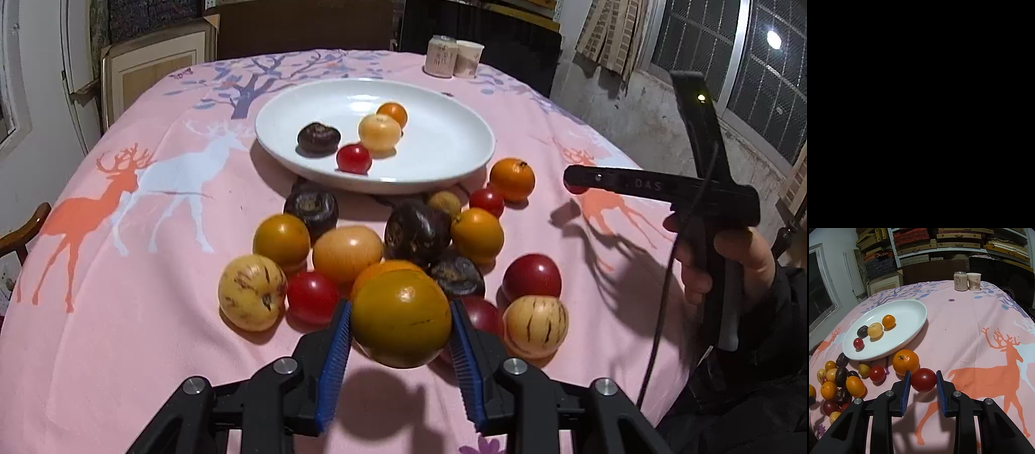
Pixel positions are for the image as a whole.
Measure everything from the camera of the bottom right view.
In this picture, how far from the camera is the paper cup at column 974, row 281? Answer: The depth is 39.6 cm.
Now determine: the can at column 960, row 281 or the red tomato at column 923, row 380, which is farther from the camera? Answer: My answer is the can.
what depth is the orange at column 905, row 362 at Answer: About 15.9 cm.
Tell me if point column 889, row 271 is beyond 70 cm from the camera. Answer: yes
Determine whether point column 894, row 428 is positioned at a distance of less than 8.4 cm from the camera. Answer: no
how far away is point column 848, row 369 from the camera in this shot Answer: 21.5 cm from the camera.
